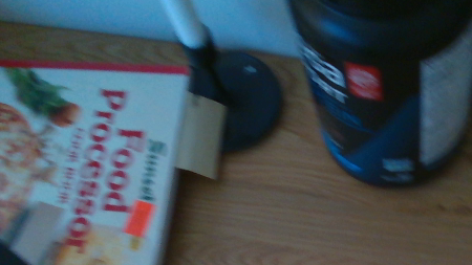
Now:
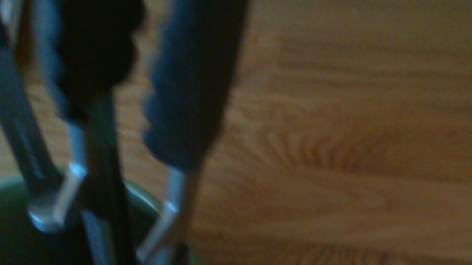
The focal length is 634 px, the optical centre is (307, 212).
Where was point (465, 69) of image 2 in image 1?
out of view
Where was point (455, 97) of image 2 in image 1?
out of view
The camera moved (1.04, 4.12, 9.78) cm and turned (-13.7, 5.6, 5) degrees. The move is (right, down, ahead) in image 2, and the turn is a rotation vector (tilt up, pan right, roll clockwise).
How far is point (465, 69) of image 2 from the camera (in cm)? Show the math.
Match in image 1: out of view, so can't triangulate
Estimated depth ~ 41.9 cm
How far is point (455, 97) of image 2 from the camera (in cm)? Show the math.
Match in image 1: out of view, so can't triangulate
Estimated depth ~ 41.6 cm
